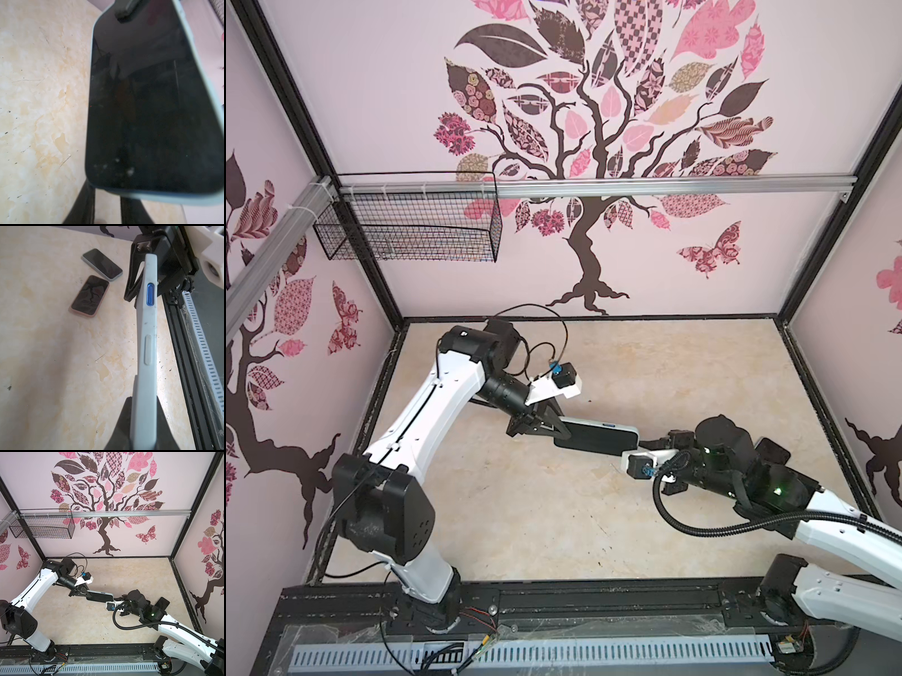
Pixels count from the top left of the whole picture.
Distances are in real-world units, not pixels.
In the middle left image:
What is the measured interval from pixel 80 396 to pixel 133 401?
0.925 ft

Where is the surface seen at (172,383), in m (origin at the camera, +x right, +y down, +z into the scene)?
(0.171, 0.120, 0.328)

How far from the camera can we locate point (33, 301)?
1.362 ft

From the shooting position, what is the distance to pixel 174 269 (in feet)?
0.50

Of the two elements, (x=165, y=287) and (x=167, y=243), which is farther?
(x=165, y=287)

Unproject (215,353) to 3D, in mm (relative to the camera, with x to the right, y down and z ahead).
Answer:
(345, 51, 357)

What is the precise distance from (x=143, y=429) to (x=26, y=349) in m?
0.37

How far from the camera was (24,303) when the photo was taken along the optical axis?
1.349 feet

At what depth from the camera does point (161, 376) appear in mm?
335

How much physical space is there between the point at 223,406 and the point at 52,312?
545 millimetres

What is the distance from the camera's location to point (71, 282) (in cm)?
45.0

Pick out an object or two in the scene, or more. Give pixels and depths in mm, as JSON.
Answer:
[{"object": "blue button", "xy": [150, 294], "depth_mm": 78}, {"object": "pale blue phone case", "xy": [148, 351], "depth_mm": 66}]

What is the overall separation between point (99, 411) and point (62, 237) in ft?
1.94

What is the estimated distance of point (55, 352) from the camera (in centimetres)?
35.8

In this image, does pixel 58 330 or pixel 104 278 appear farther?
pixel 104 278

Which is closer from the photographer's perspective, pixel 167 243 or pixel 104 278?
pixel 167 243

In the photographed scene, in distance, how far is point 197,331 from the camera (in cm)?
38.7

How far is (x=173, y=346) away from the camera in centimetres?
37.6
